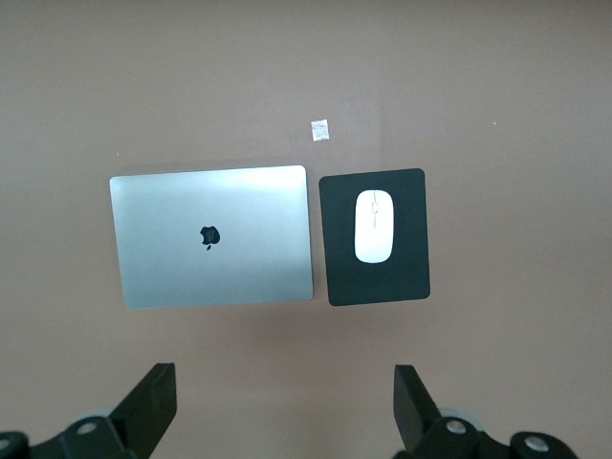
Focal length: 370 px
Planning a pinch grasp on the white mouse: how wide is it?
60 mm
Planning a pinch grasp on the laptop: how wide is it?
210 mm
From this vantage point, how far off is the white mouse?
573 mm
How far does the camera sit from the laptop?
576 mm
